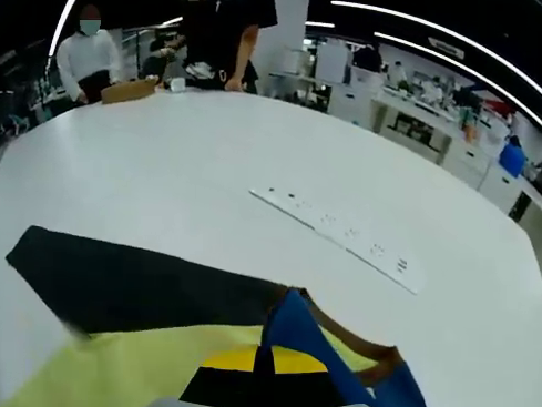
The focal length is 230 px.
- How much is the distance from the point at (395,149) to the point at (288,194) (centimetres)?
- 50.1 cm
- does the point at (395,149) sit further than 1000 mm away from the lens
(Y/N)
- N
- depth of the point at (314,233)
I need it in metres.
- 0.317 m
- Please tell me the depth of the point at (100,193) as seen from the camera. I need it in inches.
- 13.4 in
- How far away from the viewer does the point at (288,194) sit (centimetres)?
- 38.3 cm
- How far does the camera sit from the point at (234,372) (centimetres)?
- 7.3 cm
